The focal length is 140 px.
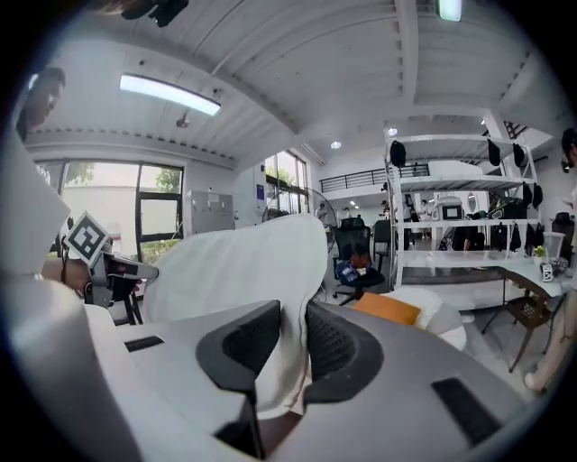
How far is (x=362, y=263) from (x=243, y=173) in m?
4.163

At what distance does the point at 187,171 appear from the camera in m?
2.746

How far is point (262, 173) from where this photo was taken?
4.815 m

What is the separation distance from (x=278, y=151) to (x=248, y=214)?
7.170 ft

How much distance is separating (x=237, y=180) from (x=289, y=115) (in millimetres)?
2515

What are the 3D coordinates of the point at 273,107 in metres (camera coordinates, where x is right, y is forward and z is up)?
(-0.270, 1.850, 2.079)

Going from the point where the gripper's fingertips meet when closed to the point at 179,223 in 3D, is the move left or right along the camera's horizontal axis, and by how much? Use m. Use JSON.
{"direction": "left", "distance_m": 2.789}

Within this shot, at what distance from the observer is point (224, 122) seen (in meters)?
2.073

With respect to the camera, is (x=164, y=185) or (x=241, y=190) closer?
(x=164, y=185)

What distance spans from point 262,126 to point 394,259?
11.083ft

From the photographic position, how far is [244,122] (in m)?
2.182

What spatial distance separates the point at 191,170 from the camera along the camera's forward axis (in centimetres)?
281.3

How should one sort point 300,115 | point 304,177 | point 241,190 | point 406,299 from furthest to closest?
point 304,177 → point 241,190 → point 300,115 → point 406,299

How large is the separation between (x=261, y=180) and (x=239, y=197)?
4.044 feet

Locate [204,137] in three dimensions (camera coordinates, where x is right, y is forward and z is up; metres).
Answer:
(-1.871, 2.377, 2.045)

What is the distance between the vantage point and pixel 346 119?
1937 mm

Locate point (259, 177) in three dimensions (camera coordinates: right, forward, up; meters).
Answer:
(-1.090, 4.680, 1.924)

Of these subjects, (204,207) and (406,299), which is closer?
(406,299)

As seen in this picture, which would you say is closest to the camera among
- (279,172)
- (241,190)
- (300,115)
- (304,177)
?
(300,115)

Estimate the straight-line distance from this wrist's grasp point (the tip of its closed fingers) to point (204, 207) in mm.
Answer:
3186

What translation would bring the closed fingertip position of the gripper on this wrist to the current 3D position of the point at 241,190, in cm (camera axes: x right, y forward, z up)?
(-150.1, 394.9, 130.1)

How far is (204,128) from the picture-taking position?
6.923ft

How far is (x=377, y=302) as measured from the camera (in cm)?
108.0

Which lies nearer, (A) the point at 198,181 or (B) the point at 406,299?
(B) the point at 406,299

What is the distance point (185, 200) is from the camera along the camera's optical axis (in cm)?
268.6

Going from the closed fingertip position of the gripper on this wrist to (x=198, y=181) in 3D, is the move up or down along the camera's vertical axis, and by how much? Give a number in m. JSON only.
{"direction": "up", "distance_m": 1.292}

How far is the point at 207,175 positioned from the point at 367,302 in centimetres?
416.0
